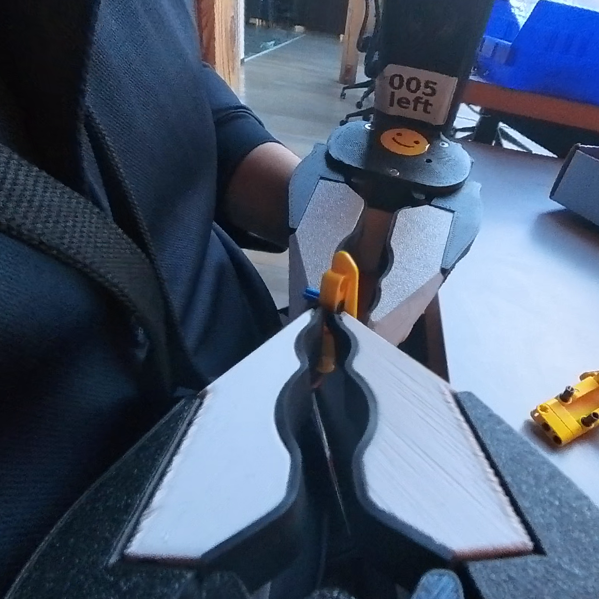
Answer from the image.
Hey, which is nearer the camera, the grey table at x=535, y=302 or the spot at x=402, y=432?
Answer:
The spot at x=402, y=432
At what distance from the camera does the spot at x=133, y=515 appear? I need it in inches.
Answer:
2.6 in
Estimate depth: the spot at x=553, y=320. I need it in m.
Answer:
0.302 m
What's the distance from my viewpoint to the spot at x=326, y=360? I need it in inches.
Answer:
5.5 in
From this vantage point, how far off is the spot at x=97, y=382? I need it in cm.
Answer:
12.0 cm
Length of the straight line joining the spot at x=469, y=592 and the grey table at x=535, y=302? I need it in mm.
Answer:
317 mm
